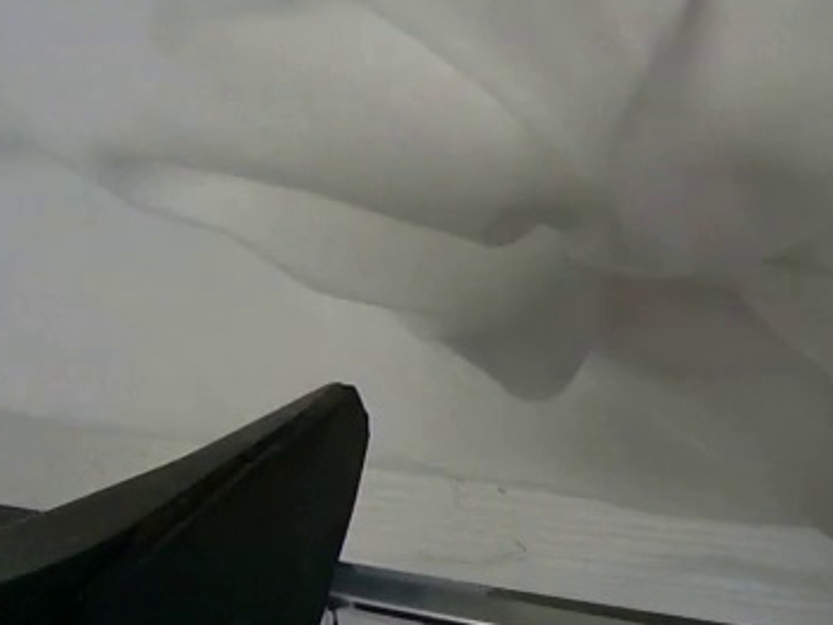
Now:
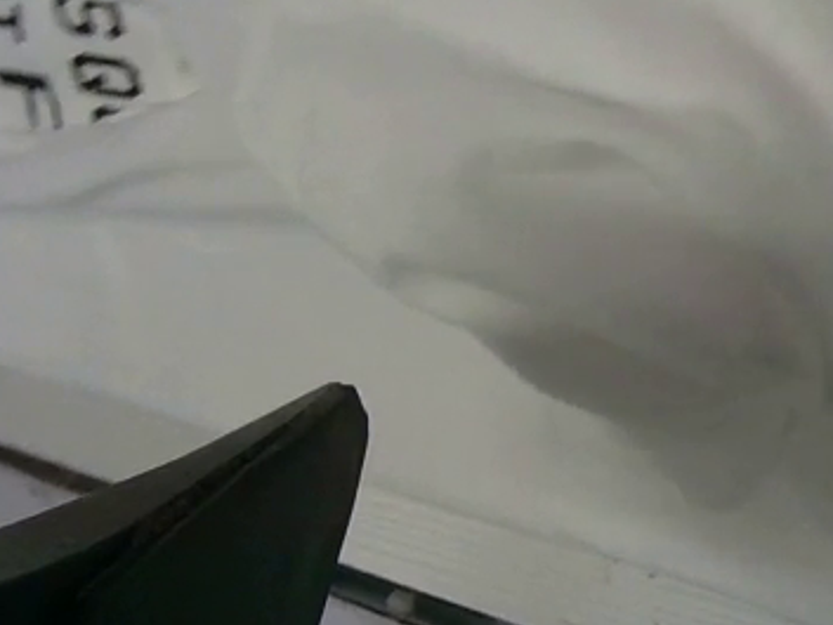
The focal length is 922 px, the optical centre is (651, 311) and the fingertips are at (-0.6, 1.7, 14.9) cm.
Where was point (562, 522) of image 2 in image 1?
[401, 447]
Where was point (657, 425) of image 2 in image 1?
[456, 313]
